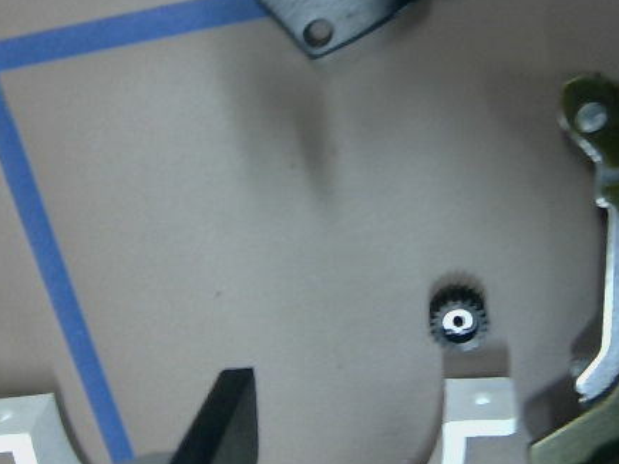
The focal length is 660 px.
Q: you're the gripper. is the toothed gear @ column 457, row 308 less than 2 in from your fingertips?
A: no
